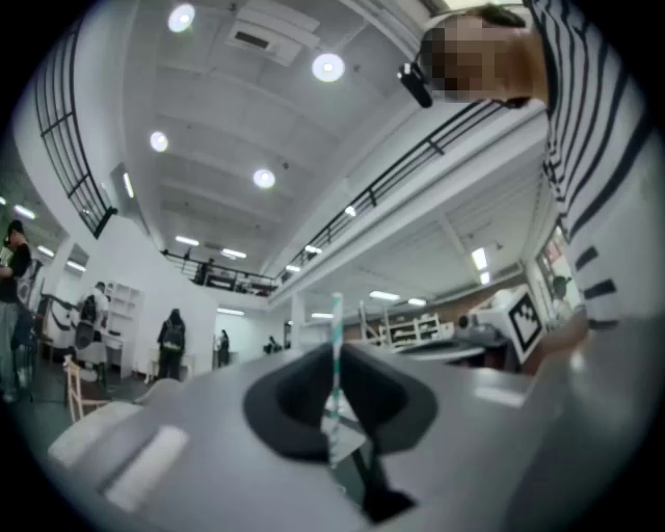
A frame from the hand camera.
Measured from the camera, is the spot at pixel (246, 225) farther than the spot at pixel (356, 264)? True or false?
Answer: true
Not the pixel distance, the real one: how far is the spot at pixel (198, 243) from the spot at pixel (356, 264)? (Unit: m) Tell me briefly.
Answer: The distance from the spot at pixel (198, 243) to the spot at pixel (356, 264) is 8.11 m.
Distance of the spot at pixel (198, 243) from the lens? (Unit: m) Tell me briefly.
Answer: The spot at pixel (198, 243) has a depth from the camera of 6.36 m.
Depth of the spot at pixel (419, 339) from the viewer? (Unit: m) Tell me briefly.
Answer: From the viewpoint of this photo, the spot at pixel (419, 339) is 5.55 m away.
